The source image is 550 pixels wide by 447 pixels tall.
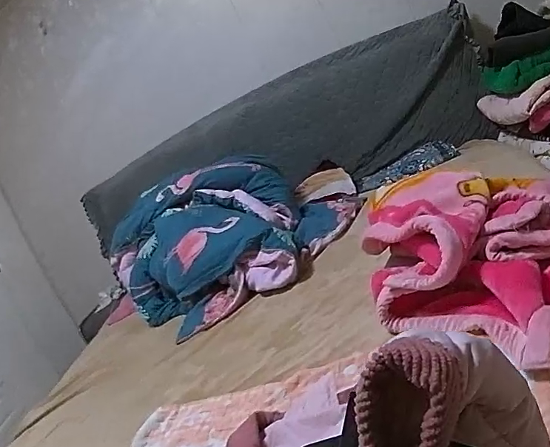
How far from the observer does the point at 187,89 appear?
7.744 feet

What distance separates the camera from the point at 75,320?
2.99 meters

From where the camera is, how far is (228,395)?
827mm

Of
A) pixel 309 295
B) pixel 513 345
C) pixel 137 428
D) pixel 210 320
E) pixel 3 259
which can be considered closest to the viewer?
pixel 513 345

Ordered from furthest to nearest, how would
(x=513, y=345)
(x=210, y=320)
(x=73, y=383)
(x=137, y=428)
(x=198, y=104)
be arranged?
(x=198, y=104) → (x=73, y=383) → (x=210, y=320) → (x=137, y=428) → (x=513, y=345)

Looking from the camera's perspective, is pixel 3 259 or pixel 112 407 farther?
pixel 3 259

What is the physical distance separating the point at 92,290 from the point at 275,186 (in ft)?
6.06

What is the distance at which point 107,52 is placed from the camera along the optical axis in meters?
2.40

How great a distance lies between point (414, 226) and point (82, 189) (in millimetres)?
2437

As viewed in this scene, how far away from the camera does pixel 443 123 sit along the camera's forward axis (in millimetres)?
1870

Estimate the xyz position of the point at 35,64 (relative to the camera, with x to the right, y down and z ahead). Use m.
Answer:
(-1.600, -1.058, 2.527)

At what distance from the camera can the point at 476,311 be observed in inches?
25.01

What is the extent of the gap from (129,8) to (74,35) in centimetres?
41.2

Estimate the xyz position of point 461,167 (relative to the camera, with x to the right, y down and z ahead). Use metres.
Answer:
(0.666, -0.218, 1.552)

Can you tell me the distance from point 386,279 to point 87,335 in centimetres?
227.3

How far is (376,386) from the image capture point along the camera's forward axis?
0.09m

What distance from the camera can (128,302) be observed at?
6.857 feet

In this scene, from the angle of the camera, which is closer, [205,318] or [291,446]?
[291,446]

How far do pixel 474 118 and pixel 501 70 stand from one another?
13.05 inches

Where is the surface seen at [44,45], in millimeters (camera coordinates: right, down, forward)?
(-1532, -1156, 2479)

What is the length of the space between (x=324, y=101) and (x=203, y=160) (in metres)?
0.65

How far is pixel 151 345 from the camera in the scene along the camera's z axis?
1.44 m

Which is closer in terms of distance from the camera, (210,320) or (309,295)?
(309,295)
